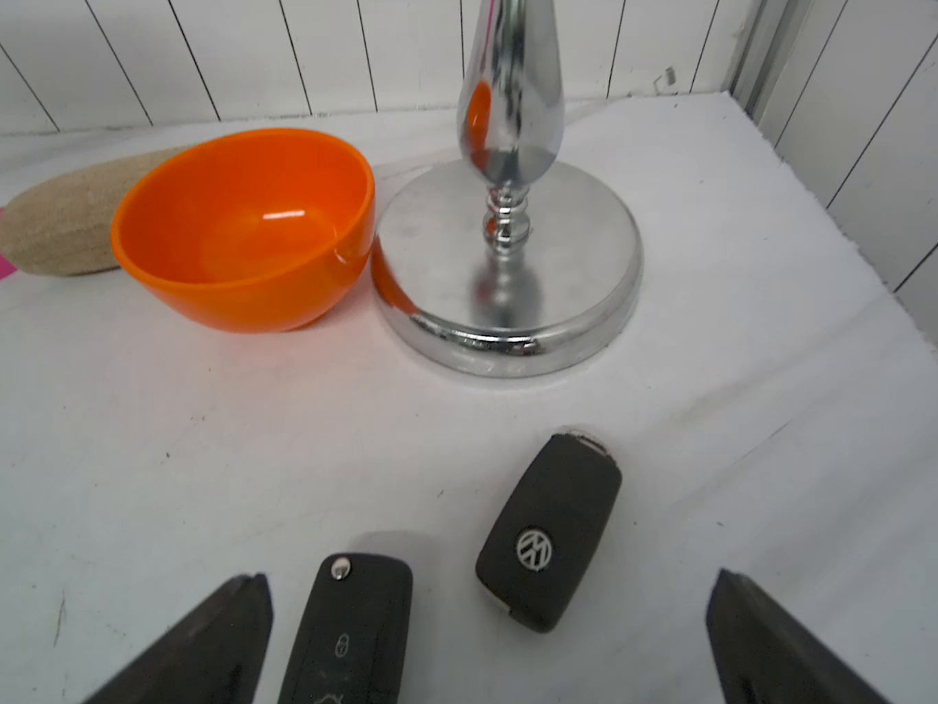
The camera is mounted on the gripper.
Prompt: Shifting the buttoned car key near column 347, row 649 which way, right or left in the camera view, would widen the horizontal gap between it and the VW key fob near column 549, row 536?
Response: Left.

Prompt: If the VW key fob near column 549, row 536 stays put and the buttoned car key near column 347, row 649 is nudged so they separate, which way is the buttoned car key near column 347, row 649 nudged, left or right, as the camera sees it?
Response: Left.

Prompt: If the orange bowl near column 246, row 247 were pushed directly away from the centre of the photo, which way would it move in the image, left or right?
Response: Left.

